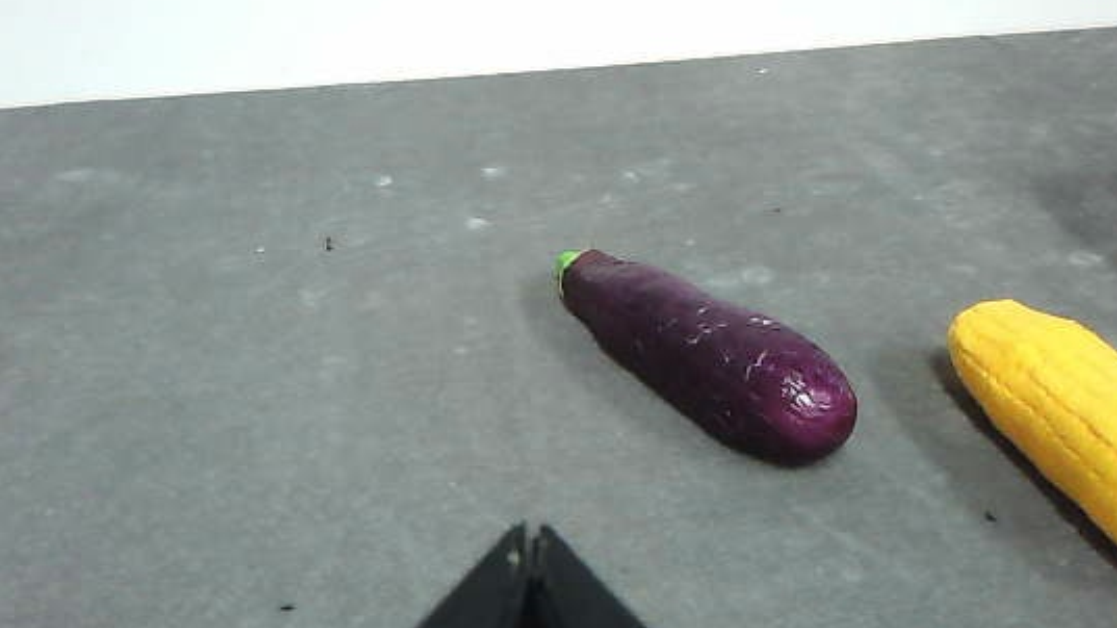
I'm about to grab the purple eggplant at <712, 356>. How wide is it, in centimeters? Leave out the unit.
4.2
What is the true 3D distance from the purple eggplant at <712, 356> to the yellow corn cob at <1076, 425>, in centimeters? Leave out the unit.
11.1
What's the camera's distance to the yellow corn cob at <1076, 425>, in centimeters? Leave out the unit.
28.7
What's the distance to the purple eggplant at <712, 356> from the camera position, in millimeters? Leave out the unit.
325
